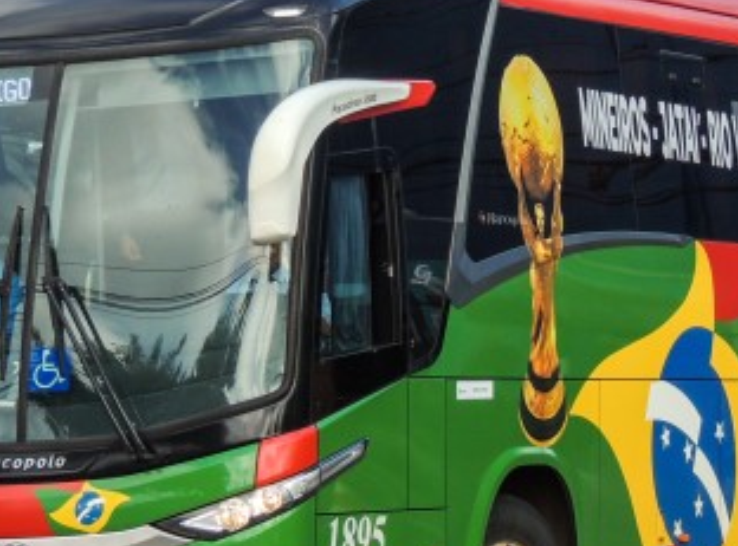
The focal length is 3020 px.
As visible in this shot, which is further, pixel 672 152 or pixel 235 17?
pixel 672 152

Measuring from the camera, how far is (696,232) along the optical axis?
1694 cm

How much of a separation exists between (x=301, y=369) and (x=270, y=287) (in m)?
0.39

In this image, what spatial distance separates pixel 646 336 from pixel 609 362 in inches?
17.4

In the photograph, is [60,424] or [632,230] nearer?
[60,424]

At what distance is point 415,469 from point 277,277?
1.34 m

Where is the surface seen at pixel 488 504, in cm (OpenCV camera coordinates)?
(58, 113, 1475)

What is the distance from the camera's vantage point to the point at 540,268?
15350mm

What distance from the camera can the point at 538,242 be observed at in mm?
15357

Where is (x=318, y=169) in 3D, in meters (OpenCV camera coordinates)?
(-0.23, -0.47, 13.70)

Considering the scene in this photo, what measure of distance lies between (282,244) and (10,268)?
49.8 inches

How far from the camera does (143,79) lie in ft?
45.6

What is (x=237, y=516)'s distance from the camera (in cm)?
1325

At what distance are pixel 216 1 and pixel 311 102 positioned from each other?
3.76 ft

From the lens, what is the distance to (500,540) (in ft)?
49.3

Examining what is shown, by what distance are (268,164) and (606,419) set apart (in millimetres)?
3925

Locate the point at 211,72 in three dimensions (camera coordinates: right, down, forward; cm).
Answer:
(-72, -92, 1381)

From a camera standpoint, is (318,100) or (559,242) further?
(559,242)

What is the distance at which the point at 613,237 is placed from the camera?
16.1 m

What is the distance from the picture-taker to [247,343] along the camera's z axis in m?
13.4

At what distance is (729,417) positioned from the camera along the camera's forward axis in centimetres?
1726
